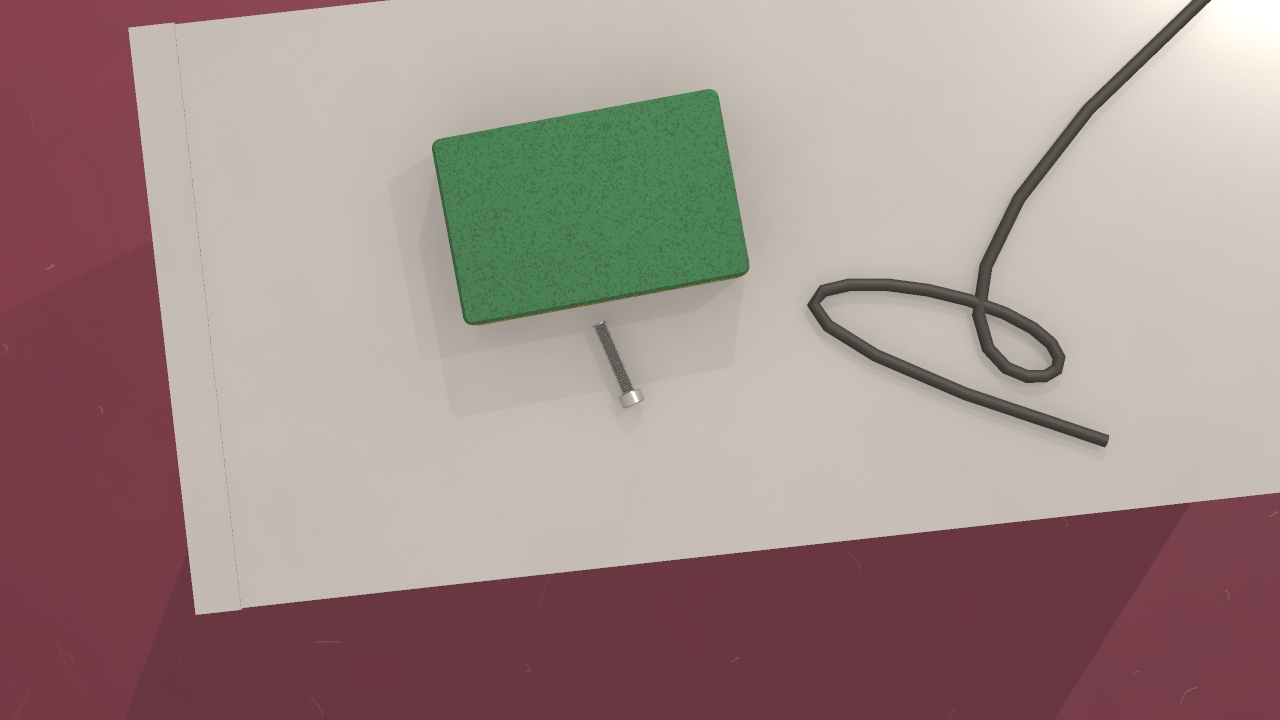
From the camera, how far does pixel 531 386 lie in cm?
62.4

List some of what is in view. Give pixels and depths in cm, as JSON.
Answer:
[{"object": "bolt", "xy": [618, 368], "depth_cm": 61.8}]

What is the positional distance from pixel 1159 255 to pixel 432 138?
242 mm

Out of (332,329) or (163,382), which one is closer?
(332,329)

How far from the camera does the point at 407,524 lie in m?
0.624

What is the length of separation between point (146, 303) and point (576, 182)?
511mm

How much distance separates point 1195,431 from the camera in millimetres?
624

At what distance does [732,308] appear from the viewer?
0.624 metres

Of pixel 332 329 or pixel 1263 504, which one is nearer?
pixel 332 329

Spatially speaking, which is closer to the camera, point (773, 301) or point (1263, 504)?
point (773, 301)

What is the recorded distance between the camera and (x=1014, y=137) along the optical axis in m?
0.623

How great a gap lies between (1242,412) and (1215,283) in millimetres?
43

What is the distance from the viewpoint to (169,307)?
2.044 ft

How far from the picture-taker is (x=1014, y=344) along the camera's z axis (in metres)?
0.624

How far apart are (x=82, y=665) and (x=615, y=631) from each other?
0.294 metres

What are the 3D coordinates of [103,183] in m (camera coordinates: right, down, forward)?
(-0.295, -0.097, 1.042)

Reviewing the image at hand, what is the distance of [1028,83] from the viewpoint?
62.3 centimetres

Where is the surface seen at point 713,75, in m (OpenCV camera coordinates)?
(0.024, -0.093, 0.623)
